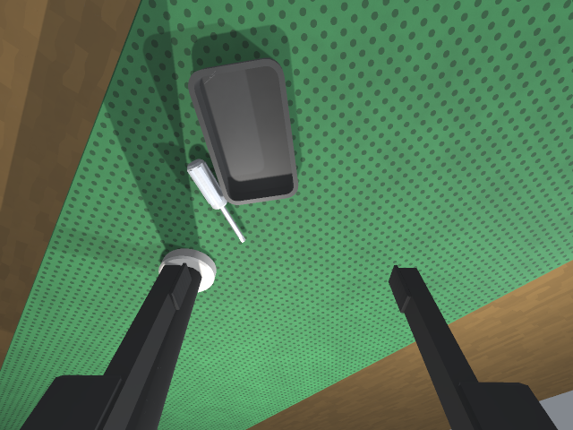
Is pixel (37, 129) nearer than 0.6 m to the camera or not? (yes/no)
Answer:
No
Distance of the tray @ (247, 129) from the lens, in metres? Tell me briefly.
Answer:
Roughly 0.299 m from the viewpoint.
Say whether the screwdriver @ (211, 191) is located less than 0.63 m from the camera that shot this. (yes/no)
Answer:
Yes
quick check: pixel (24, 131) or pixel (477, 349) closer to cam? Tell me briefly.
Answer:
Pixel (24, 131) sits closer.
